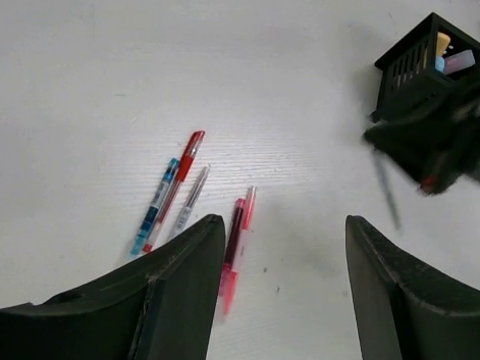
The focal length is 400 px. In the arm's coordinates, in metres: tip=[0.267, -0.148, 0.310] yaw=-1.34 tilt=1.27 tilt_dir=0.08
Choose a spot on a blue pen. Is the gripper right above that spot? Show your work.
Blue pen: pixel (172, 167)
Spot straight below the gripper: (168, 287)
Gap right in the picture ≈ -0.009 m
Gap up in the picture ≈ 0.125 m
Picture right, in the arm's axes = (cos(yaw), sin(yaw)) = (cos(-1.34), sin(-1.34)) = (0.229, -0.973)
Picture up, in the arm's axes = (-sin(yaw), cos(yaw)) = (0.973, 0.229)
Move = gap right × picture right + gap up × picture up = -0.009 × (0.229, -0.973) + 0.125 × (0.973, 0.229) = (0.120, 0.037) m
Goal = tip + move = (0.267, -0.148) + (0.120, 0.037) = (0.387, -0.111) m
Length of the move = √(0.120² + 0.037²) = 0.126 m
Lined up (within 0.02 m)? 0.126 ≥ 0.02, so no
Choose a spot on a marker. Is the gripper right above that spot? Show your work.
Marker: pixel (187, 211)
Spot straight below the gripper: (168, 287)
Gap right in the picture ≈ 0.011 m
Gap up in the picture ≈ 0.079 m
Picture right, in the arm's axes = (cos(yaw), sin(yaw)) = (cos(-1.34), sin(-1.34)) = (0.229, -0.973)
Picture up, in the arm's axes = (-sin(yaw), cos(yaw)) = (0.973, 0.229)
Move = gap right × picture right + gap up × picture up = 0.011 × (0.229, -0.973) + 0.079 × (0.973, 0.229) = (0.079, 0.007) m
Goal = tip + move = (0.267, -0.148) + (0.079, 0.007) = (0.346, -0.141) m
Length of the move = √(0.079² + 0.007²) = 0.079 m
Lined up (within 0.02 m)? 0.079 ≥ 0.02, so no
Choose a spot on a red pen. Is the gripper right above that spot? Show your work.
Red pen: pixel (198, 137)
Spot straight below the gripper: (168, 287)
Gap right in the picture ≈ 0.015 m
Gap up in the picture ≈ 0.166 m
Picture right, in the arm's axes = (cos(yaw), sin(yaw)) = (cos(-1.34), sin(-1.34)) = (0.229, -0.973)
Picture up, in the arm's axes = (-sin(yaw), cos(yaw)) = (0.973, 0.229)
Move = gap right × picture right + gap up × picture up = 0.015 × (0.229, -0.973) + 0.166 × (0.973, 0.229) = (0.165, 0.023) m
Goal = tip + move = (0.267, -0.148) + (0.165, 0.023) = (0.432, -0.125) m
Length of the move = √(0.165² + 0.023²) = 0.167 m
Lined up (within 0.02 m)? 0.167 ≥ 0.02, so no
